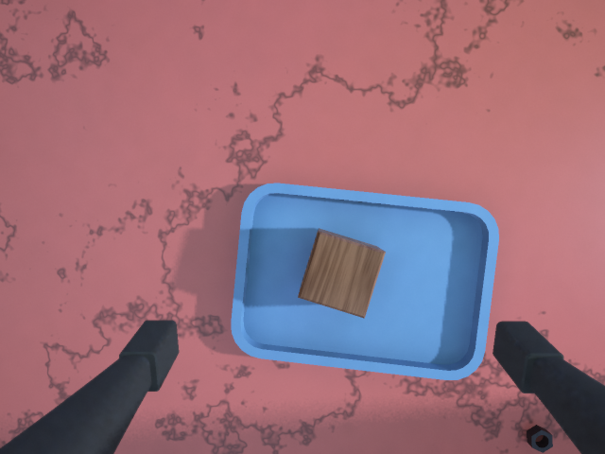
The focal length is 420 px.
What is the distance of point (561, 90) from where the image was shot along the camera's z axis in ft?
0.859

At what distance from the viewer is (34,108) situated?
275 millimetres

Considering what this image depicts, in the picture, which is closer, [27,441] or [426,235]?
[27,441]

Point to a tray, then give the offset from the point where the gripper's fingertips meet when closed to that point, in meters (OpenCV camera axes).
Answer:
[409, 295], offset (0.057, 0.006, 0.127)

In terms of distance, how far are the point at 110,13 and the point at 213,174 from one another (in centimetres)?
12.2

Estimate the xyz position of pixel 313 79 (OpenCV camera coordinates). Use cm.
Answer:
(0.7, -9.3, 26.7)

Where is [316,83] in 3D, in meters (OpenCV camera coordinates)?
(0.009, -0.091, 0.267)

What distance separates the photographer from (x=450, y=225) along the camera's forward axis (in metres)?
0.265

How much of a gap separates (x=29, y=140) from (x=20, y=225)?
0.056m

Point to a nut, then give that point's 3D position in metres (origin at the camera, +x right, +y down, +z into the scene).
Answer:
(543, 443), at (0.153, 0.138, 0.269)

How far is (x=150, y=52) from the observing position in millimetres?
271

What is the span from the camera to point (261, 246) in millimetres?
270

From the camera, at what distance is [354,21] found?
265 millimetres

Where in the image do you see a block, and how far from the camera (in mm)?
(341, 272), 230 mm

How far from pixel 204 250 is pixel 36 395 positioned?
5.98 inches

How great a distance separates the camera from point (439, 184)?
0.267 m

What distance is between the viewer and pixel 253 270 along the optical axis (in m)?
0.271

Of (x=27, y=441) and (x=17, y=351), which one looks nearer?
(x=27, y=441)

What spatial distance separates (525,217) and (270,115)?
173mm
